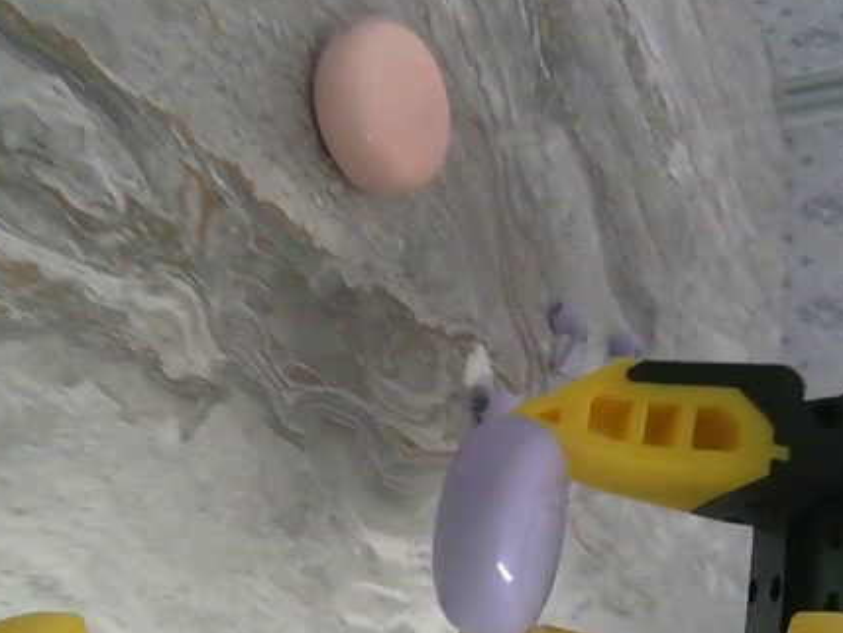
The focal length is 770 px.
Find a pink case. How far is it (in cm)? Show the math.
Location: (382, 107)
Opposite edges: (382, 18), (382, 193)
Apparent size = 193 - 18 = 175 px
Real size ≈ 4.8 cm
Distance = focal length · real size / apparent size = 770 · 4.8 / 175 = 21.1 cm
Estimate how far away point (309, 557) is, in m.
0.214
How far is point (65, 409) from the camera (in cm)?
15.5
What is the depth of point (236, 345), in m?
0.193
